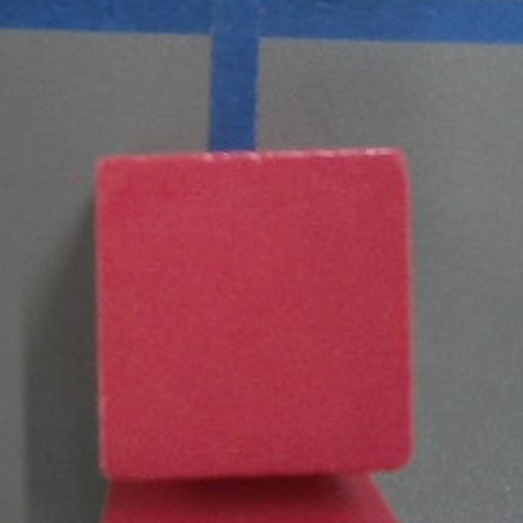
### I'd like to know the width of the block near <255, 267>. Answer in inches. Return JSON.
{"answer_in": 1.9}

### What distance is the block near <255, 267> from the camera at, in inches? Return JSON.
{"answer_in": 5.2}

